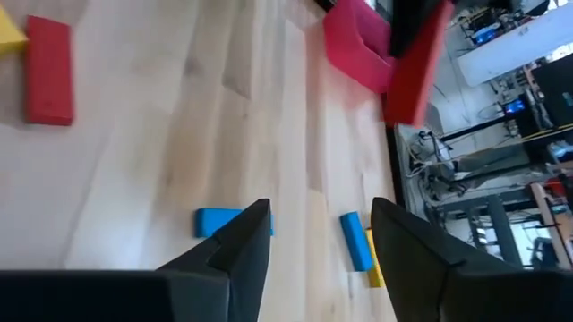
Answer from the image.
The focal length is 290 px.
closest to claw, the blue block @ column 354, row 235 or the yellow block @ column 12, row 38: yellow block
finger alignment to the small red rectangular block @ column 48, row 52 (inches): left by 7.0; up by 2.3
the small red rectangular block @ column 48, row 52 camera range (inches): 7.8
